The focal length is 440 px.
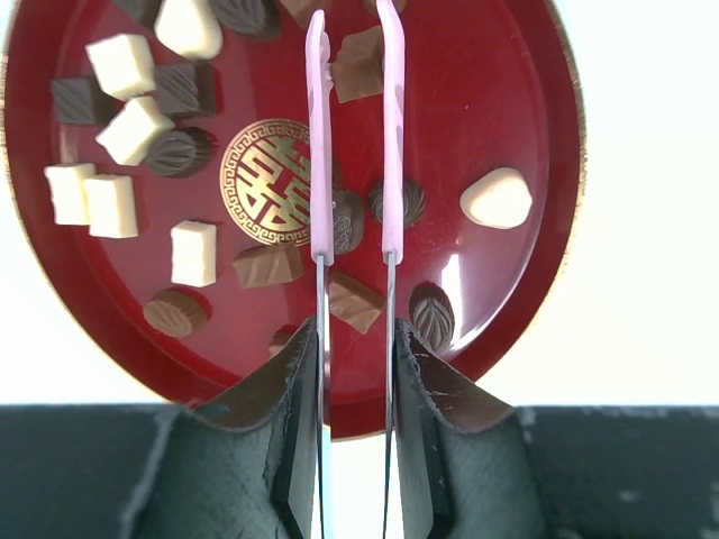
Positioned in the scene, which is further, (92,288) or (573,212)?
(92,288)

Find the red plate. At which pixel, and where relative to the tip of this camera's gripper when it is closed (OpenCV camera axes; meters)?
(494,101), offset (0.066, -0.101, 0.064)

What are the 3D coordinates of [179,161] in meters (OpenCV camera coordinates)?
(-0.098, -0.059, 0.231)

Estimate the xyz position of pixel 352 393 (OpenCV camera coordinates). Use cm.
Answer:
(-0.3, 2.9, 10.7)

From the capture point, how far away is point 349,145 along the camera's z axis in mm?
231

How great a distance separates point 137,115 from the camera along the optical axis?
227mm

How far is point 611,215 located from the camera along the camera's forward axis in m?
0.22

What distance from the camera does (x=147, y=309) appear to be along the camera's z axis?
264mm

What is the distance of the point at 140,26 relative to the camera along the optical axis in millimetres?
225

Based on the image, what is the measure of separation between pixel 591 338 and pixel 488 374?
0.07m

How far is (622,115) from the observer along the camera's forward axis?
0.21 metres

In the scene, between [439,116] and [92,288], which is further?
[92,288]

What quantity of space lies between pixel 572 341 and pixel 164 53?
0.887ft

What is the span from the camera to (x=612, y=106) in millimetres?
209

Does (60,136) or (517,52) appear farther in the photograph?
(60,136)

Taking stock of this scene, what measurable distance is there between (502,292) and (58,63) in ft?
0.90

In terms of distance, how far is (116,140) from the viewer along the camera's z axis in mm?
233

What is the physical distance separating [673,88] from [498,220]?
0.10 m
